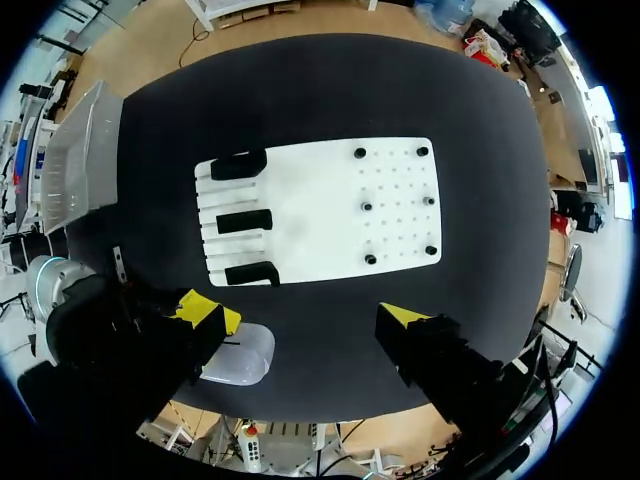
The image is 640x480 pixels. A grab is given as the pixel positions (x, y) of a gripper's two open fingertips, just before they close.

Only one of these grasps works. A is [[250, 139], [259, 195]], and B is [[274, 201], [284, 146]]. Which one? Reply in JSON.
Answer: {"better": "A", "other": "slips"}

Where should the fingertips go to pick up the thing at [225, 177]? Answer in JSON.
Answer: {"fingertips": [[242, 149], [245, 188]]}

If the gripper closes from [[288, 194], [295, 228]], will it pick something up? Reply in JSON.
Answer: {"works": false, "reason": "slips"}

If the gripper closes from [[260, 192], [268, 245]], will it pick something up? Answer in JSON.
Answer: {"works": true}

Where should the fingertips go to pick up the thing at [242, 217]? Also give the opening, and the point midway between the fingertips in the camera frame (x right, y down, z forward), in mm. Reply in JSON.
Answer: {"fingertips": [[246, 201], [251, 238]], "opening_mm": 41, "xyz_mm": [-64, -14, 227]}

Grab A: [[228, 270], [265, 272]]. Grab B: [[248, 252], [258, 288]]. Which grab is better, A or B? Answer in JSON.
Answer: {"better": "B", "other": "finger_hits_object"}

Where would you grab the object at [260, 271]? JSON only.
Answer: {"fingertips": [[252, 253], [259, 287]]}

